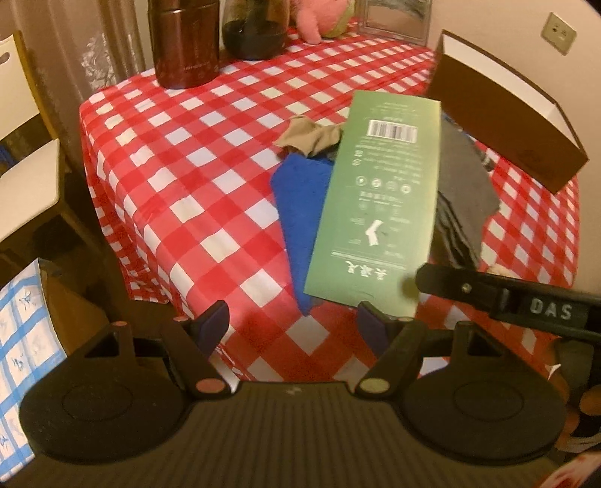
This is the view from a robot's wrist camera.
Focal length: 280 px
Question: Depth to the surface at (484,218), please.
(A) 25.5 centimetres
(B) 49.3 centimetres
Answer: (A)

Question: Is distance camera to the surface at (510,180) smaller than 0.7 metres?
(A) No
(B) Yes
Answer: (B)

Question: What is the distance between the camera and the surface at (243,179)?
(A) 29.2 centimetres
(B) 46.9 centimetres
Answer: (A)

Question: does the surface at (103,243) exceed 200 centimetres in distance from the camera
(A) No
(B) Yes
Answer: (A)

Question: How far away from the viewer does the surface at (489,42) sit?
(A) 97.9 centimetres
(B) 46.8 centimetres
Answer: (B)

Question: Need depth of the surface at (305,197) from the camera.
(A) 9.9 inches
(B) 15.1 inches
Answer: (A)

